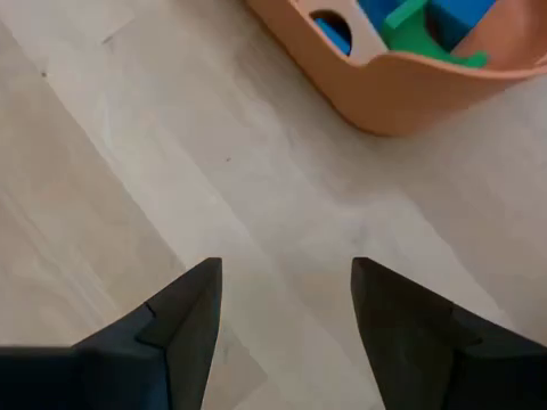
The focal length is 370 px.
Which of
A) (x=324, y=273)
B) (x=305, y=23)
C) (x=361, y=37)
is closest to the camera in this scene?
(x=305, y=23)

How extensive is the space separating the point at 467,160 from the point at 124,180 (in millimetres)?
227

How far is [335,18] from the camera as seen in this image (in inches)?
8.73

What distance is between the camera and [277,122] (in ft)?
0.820

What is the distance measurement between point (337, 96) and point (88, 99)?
6.64 inches

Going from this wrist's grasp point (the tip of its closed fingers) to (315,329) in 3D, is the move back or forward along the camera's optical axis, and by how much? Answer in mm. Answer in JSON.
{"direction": "forward", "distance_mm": 122}

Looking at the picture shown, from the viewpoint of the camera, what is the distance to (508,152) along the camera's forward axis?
9.90 inches

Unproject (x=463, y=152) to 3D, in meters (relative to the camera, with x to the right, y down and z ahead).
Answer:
(0.125, -0.035, 0.251)

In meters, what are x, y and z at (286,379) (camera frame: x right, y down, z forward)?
(0.008, 0.108, 0.227)

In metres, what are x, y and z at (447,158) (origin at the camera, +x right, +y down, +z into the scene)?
(0.114, -0.030, 0.250)

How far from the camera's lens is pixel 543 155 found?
0.826ft

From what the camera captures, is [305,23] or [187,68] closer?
[305,23]

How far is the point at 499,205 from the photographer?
0.246m

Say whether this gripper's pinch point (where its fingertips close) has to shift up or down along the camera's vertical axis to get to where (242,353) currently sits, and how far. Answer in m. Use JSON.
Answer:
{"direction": "down", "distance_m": 0.073}

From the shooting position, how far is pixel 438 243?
0.793ft

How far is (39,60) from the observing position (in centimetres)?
25.1

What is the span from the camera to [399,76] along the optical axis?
0.501 ft

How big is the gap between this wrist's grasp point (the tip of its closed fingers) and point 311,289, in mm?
132

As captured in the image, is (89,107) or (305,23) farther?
(89,107)

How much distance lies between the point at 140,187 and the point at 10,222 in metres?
0.090

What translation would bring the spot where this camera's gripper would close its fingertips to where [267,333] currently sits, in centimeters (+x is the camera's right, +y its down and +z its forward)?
(-0.8, 6.1, 12.1)

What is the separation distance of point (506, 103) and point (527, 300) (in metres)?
0.129

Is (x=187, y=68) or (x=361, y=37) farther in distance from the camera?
(x=187, y=68)

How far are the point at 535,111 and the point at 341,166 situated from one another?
136 mm

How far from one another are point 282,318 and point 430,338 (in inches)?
6.81

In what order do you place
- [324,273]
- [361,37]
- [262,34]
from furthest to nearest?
1. [262,34]
2. [324,273]
3. [361,37]

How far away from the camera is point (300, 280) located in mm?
236
